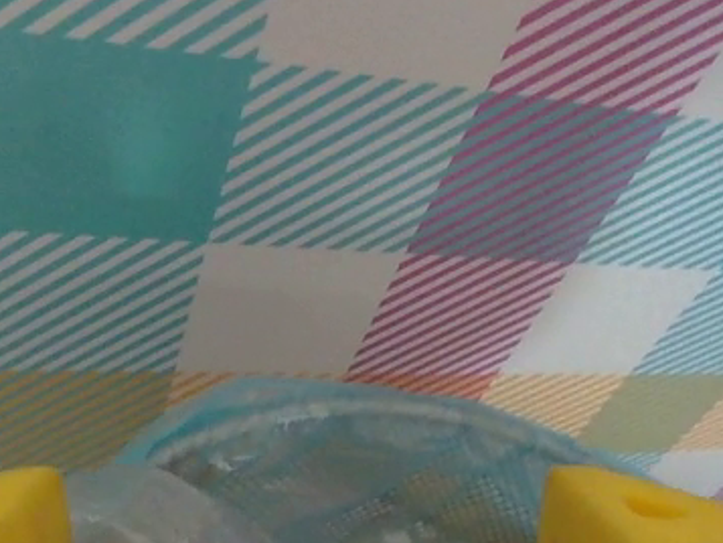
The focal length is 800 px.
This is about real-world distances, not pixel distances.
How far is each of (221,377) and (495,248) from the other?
5.68 inches

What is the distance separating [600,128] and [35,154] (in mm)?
216

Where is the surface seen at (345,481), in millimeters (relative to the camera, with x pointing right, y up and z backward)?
(-6, -67, -263)

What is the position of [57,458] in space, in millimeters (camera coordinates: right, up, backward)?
(-157, -97, -408)

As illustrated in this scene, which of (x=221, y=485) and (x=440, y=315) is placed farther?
(x=440, y=315)

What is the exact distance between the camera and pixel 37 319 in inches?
12.92

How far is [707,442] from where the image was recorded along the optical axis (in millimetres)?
574

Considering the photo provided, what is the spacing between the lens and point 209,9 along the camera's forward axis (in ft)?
0.79

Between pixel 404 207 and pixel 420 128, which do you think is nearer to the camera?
pixel 420 128

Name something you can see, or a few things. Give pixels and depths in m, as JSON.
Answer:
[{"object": "checked wall", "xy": [270, 23], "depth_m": 0.250}]

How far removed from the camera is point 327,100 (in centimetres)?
27.9

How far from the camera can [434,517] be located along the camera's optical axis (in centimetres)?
28.9

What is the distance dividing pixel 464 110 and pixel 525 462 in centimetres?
12.6

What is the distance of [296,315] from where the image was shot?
0.37 meters

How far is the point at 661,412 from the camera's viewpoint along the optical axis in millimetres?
523

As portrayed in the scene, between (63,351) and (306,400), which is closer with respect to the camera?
(306,400)

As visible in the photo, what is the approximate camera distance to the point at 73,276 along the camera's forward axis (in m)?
0.32

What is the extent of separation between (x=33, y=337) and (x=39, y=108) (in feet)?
0.40
